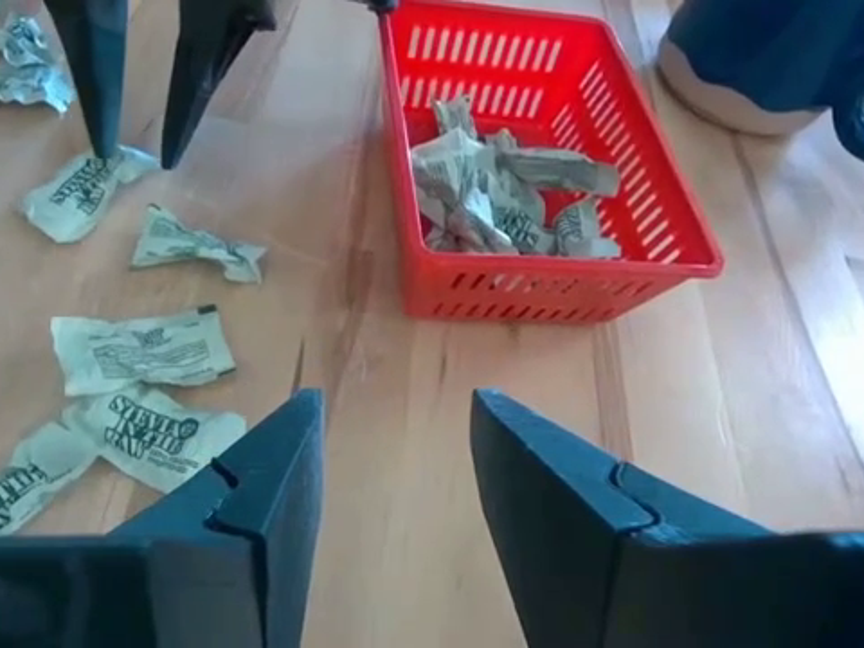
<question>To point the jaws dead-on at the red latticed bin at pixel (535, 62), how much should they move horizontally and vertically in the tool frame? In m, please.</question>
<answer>0.08 right; 0.07 up</answer>
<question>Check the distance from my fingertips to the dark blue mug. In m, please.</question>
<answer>0.32</answer>
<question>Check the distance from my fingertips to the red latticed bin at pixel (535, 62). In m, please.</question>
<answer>0.24</answer>
